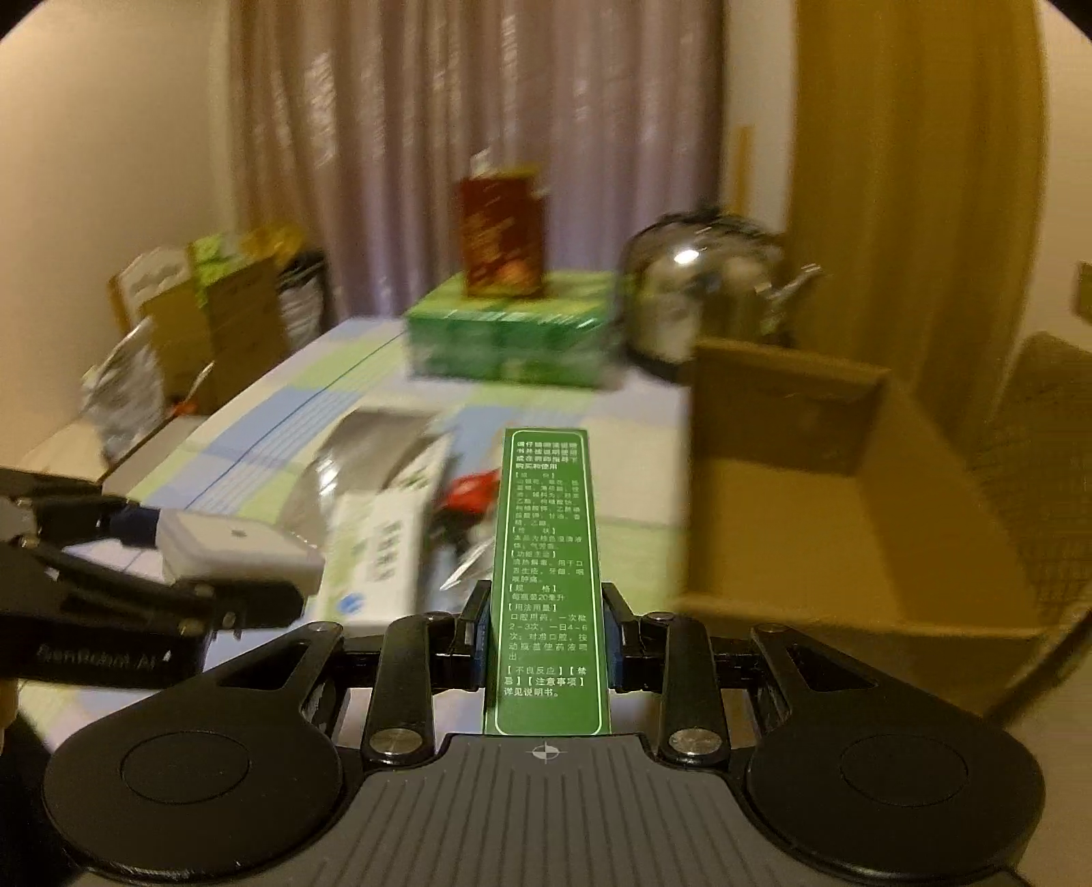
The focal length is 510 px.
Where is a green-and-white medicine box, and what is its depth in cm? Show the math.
Location: (549, 586)
Edges: (492, 580), (601, 584)
Apparent size = √((601 - 492)² + (584 - 580)²) = 109 px
True size ≈ 2.7 cm
Depth = focal length × true size / apparent size = 510 × 2.7 / 109 = 12.6 cm
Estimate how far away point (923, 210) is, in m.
0.552
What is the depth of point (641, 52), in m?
1.103
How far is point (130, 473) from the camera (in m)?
0.812
